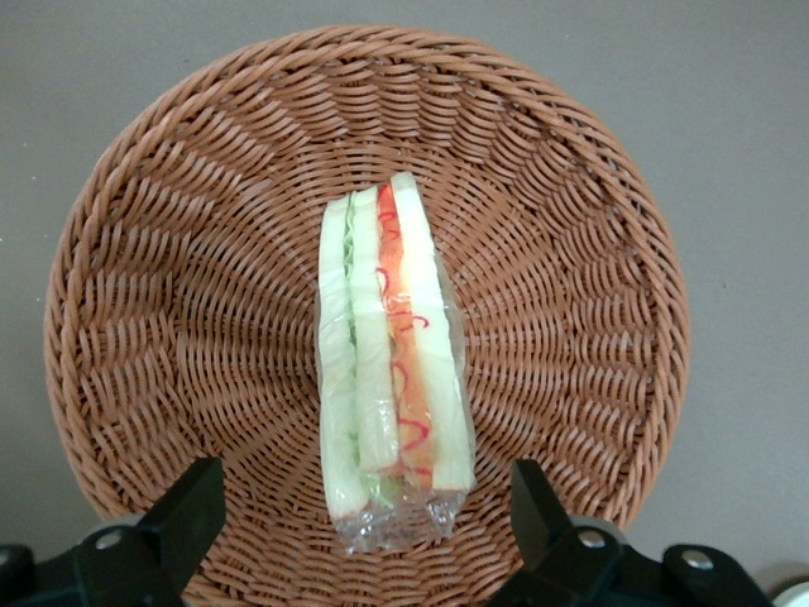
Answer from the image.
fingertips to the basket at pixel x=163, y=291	Left by 0.115 metres, up by 0.046 metres and forward by 0.102 metres
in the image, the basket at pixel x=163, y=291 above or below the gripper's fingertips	Above
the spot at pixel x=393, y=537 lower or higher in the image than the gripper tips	Lower
